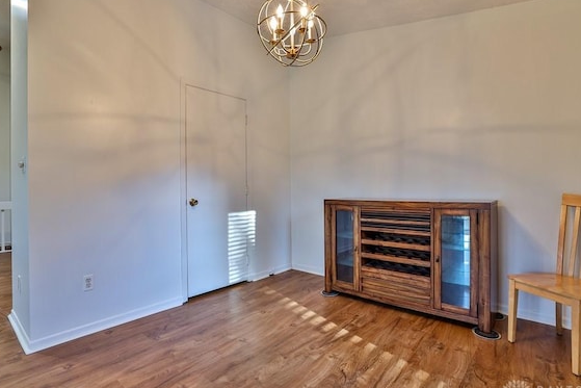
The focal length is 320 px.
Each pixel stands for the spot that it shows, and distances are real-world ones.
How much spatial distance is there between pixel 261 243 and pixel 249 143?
1.18 m

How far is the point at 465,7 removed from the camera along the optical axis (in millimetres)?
2870

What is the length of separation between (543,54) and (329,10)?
6.09 ft

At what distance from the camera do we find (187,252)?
302 centimetres

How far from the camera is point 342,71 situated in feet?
12.0

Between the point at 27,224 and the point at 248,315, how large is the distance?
174cm

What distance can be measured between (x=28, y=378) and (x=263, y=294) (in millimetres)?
1861

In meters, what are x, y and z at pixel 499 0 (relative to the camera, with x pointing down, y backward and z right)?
(-1.65, -2.72, 1.78)

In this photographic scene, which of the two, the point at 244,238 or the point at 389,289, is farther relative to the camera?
the point at 244,238

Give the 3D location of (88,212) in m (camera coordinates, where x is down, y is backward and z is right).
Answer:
(0.14, -2.33, -1.49)

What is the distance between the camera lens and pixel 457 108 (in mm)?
3021

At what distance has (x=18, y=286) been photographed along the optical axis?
2.40 m

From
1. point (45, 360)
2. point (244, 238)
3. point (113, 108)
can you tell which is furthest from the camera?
point (244, 238)

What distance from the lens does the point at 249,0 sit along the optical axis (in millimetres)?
2943

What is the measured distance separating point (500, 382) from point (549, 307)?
127 centimetres

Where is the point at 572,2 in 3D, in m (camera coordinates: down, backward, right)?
(-1.53, -2.56, 2.24)

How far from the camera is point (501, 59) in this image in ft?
9.21

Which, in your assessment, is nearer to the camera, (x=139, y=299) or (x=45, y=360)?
(x=45, y=360)

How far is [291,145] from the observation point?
13.5 ft

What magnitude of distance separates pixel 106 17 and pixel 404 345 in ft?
10.7

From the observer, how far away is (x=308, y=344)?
226cm

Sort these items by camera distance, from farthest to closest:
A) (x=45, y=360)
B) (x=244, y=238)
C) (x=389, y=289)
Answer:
(x=244, y=238) > (x=389, y=289) > (x=45, y=360)

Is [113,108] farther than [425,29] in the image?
No
